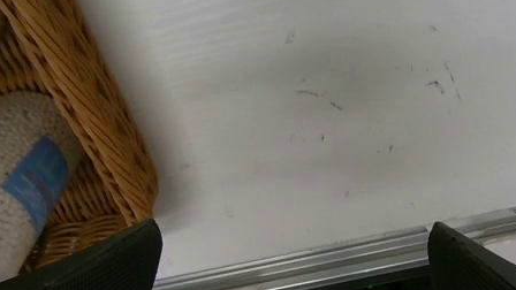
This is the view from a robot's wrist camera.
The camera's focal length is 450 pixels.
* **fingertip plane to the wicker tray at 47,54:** 9.3 centimeters
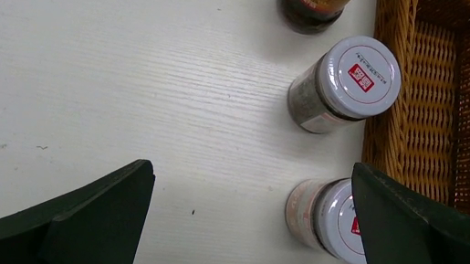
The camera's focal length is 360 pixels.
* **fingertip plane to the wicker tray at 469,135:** 13.8 centimeters
